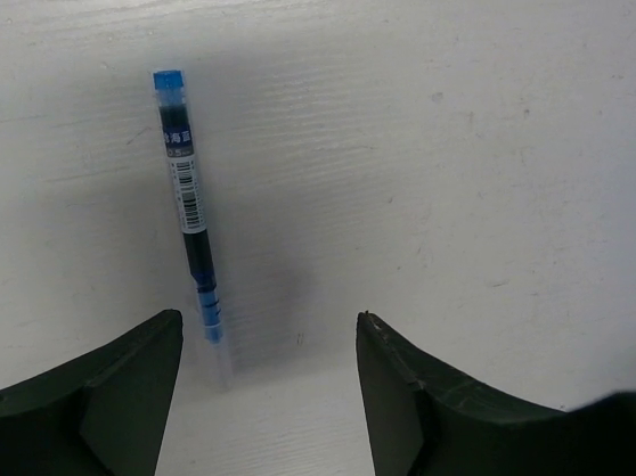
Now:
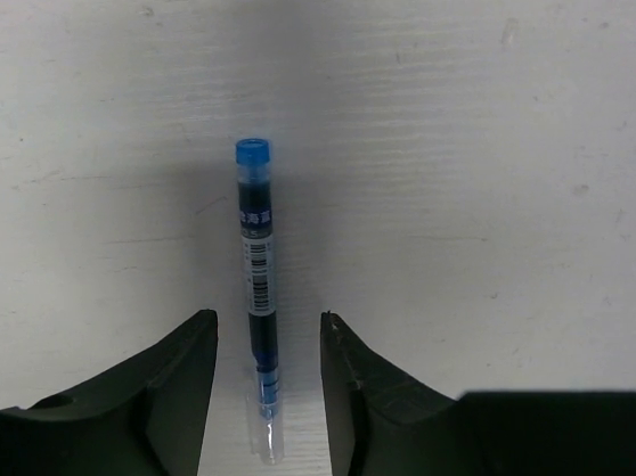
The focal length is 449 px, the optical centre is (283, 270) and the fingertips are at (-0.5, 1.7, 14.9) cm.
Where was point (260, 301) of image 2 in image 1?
[191, 218]
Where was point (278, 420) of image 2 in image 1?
[225, 344]
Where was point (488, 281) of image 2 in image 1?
[383, 185]
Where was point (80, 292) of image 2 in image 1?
[25, 234]
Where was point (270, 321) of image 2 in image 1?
[203, 238]
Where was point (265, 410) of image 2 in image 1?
[207, 332]
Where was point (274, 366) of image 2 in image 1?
[212, 285]
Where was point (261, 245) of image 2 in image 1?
[186, 163]
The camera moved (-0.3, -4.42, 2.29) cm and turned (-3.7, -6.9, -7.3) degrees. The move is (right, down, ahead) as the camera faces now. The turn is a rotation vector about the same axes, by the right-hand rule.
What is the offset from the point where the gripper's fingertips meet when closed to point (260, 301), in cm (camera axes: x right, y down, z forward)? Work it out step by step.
In image 1: (191, 218)
Lens distortion: small
Without the rotation = (191, 218) rotated by (3.7, 6.9, 7.3) degrees = (255, 182)
Parallax in y = 182 − 301 = -119 px
Pixels from centre = 182 − 270 = -88 px
Depth = (focal length × move down − pixels from centre × move ahead) ÷ parallax = (449 × (-4.42) − (-88) × 2.29) ÷ (-119) = (-1984.58 − (-201.52)) ÷ (-119) = -1783.06 ÷ (-119) = 15.0 cm
Right of the camera = (x − centre x) × depth ÷ focal length = (260 − 283) × 15.0 ÷ 449 = -0.8 cm
Down from the camera = (y − centre y) × depth ÷ focal length = (301 − 270) × 15.0 ÷ 449 = 1.0 cm
Offset = (right, down, depth) − fingertips = (-0.8, 1.0, 15.0) − (-0.5, 1.7, 14.9) = (-0.3, -0.7, 0.1) cm
Between the fingers? maybe
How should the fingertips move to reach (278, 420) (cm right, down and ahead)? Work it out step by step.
In image 1: (225, 344)
Lens distortion: small
Without the rotation = (225, 344) rotated by (3.7, 6.9, 7.3) degrees = (273, 310)
Parallax in y = 310 − 420 = -110 px
Pixels from centre = 310 − 270 = 40 px
Depth = (focal length × move down − pixels from centre × move ahead) ÷ parallax = (449 × (-4.42) − 40 × 2.29) ÷ (-110) = (-1984.58 − 91.6) ÷ (-110) = -2076.18 ÷ (-110) = 18.9 cm
Right of the camera = (x − centre x) × depth ÷ focal length = (278 − 283) × 18.9 ÷ 449 = -0.2 cm
Down from the camera = (y − centre y) × depth ÷ focal length = (420 − 270) × 18.9 ÷ 449 = 6.3 cm
Offset = (right, down, depth) − fingertips = (-0.2, 6.3, 18.9) − (-0.5, 1.7, 14.9) = (0.3, 4.6, 4.0) cm
Between the fingers? no
